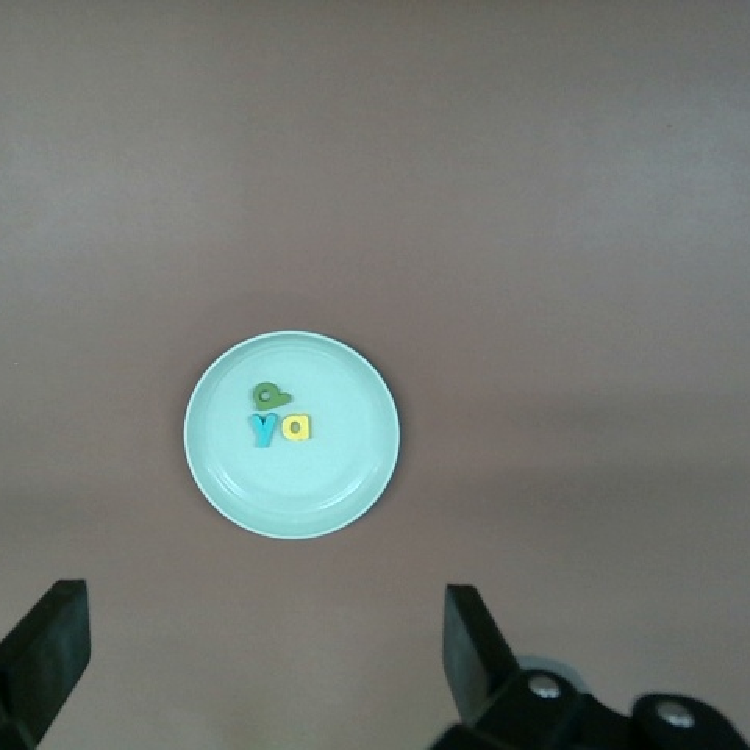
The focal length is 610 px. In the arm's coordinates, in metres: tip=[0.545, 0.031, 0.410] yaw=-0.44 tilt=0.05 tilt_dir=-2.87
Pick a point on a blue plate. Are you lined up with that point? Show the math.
Blue plate: pixel (292, 414)
Where the gripper would land: (312, 376)
Gap right in the image ≈ -0.018 m
Gap up in the image ≈ -0.036 m
Image right, in the arm's axes = (cos(yaw), sin(yaw)) = (cos(-0.44), sin(-0.44)) = (0.905, -0.426)
Image up, in the arm's axes = (-sin(yaw), cos(yaw)) = (0.426, 0.905)
Move = gap right · image right + gap up · image up = -0.018 · (0.905, -0.426) + (-0.036) · (0.426, 0.905) = (-0.032, -0.025) m
Target = tip + move = (0.545, 0.031) + (-0.032, -0.025) = (0.513, 0.006) m
Length of the move = √((-0.032)² + (-0.025)²) = 0.041 m
Lined up (within 0.02 m)? 0.041 ≥ 0.02, so no
